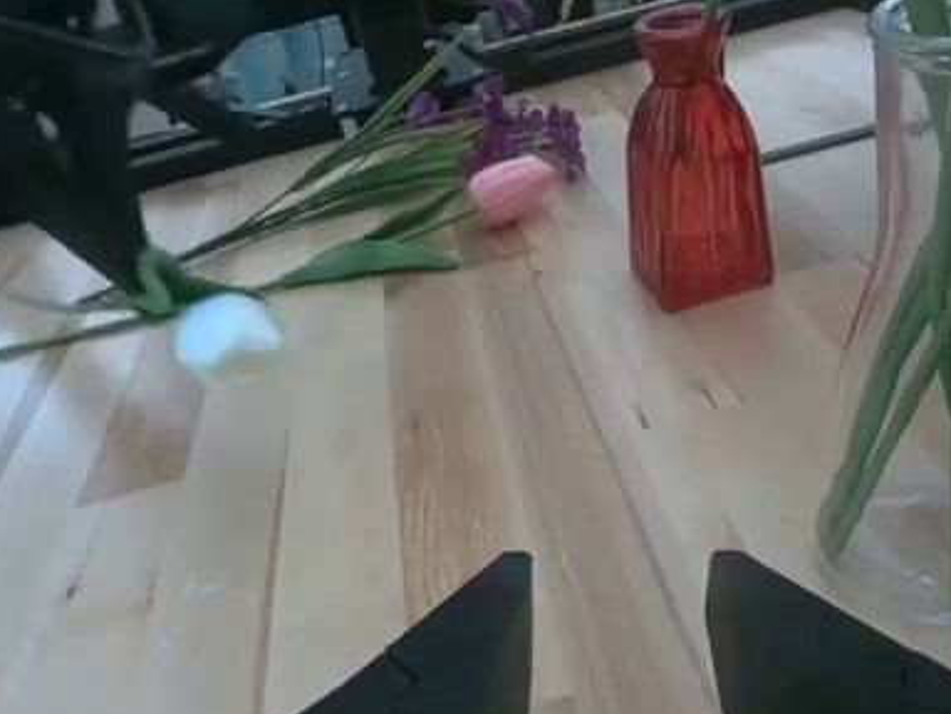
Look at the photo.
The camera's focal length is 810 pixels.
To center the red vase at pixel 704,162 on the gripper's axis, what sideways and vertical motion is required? About 5.3 centimetres right and 4.8 centimetres up.
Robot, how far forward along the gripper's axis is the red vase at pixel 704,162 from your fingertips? 24.6 centimetres along the approach axis.
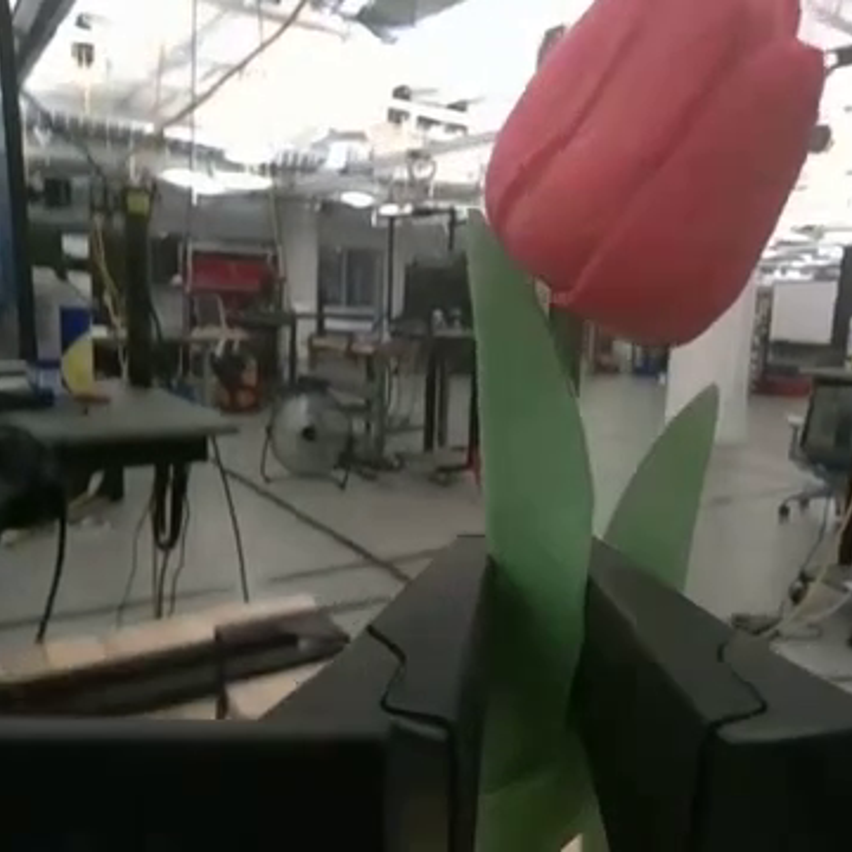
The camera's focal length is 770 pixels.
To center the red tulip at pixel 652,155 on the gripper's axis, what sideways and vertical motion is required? About 1.2 centimetres right and 5.4 centimetres up.
